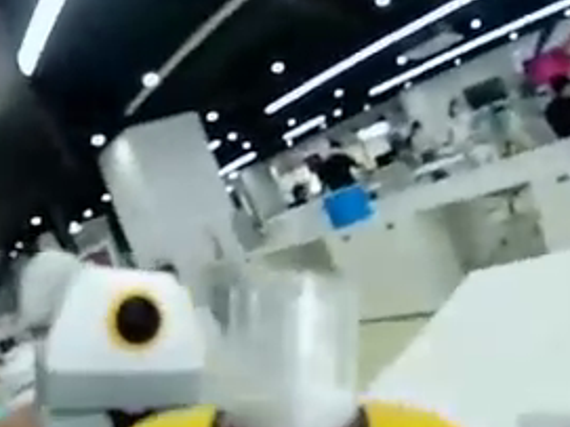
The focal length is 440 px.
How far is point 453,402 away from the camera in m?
0.599

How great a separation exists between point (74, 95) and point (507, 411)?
4194 mm

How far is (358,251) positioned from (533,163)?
132.9 centimetres

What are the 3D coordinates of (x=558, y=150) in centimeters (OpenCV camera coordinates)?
(185.8, -43.0, 256.1)

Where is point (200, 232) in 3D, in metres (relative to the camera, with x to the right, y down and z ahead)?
(-0.903, 0.203, 4.670)

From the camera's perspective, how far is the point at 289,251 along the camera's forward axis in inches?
150.13

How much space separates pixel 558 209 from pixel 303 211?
211.4cm

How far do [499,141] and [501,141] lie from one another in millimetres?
27

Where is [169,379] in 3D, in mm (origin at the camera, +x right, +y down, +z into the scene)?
(-50, 72, 178)

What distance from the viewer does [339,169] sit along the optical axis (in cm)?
493.8

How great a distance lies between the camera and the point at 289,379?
0.089m

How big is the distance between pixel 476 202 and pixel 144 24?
9.874ft

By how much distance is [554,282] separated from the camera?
2.674 ft

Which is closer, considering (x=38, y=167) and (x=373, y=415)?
(x=373, y=415)

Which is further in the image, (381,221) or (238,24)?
(238,24)

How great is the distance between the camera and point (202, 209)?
187.81 inches

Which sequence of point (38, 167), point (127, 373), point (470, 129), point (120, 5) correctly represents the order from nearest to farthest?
point (127, 373) < point (38, 167) < point (120, 5) < point (470, 129)

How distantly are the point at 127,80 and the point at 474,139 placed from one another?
3.967 m

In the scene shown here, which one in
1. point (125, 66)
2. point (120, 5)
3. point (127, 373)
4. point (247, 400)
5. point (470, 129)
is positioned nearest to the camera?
point (247, 400)

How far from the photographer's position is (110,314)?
173mm

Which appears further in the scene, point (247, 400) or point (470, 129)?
point (470, 129)

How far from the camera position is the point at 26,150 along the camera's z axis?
1.733 ft

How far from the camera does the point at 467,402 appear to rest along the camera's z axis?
1.904ft
